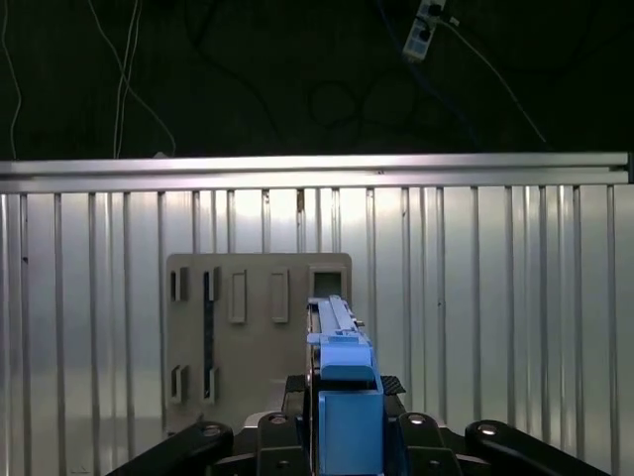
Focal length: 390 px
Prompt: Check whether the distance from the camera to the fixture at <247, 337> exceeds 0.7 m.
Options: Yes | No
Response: No

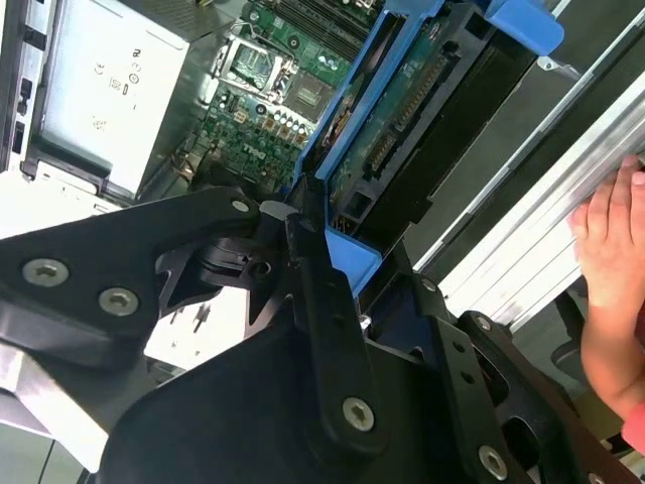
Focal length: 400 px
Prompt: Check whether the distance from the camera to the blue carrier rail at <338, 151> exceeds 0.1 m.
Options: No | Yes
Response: Yes

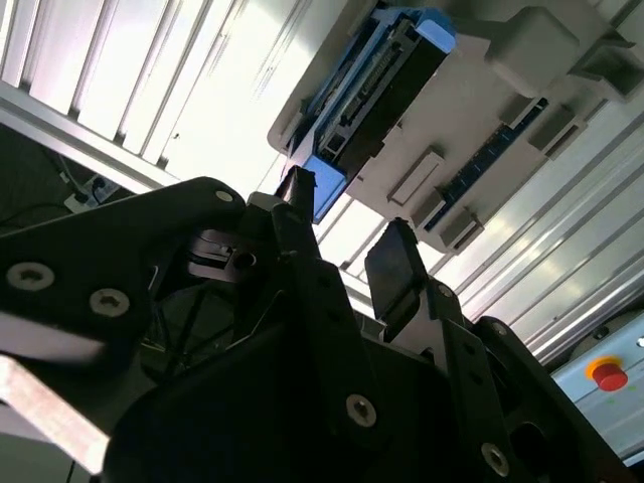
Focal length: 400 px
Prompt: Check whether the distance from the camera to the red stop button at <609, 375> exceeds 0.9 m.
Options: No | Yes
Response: No

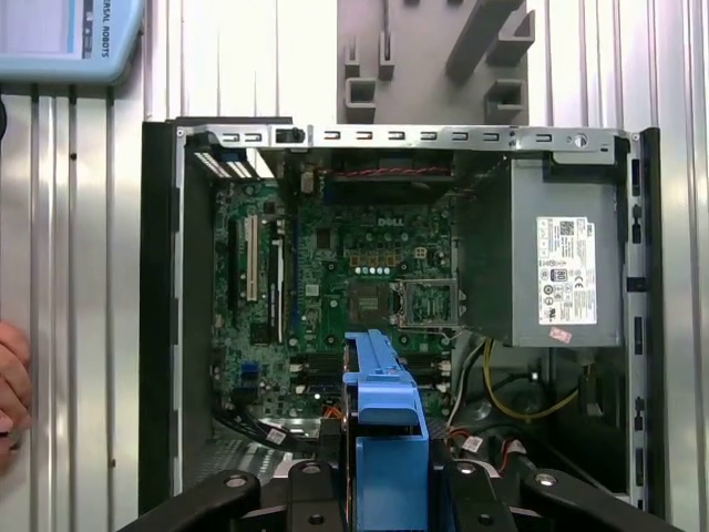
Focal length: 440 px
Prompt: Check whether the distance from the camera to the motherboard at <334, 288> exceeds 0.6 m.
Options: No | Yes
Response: No

